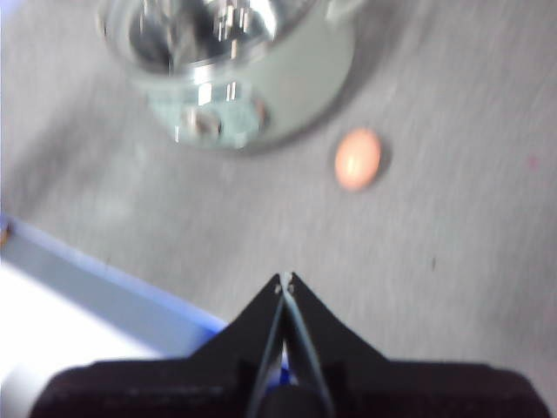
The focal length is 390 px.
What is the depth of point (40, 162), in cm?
55.4
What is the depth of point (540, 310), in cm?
31.2
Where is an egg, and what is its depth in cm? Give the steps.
Pixel: (359, 158)
Edges: (335, 156), (380, 162)
Size in pixels = sqrt((380 - 335)^2 + (162 - 156)^2) = 45 px
Real size: about 4.4 cm
Depth = focal length * real size / size in pixels = 390 * 4.4 / 45 = 38.1 cm
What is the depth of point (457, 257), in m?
0.346
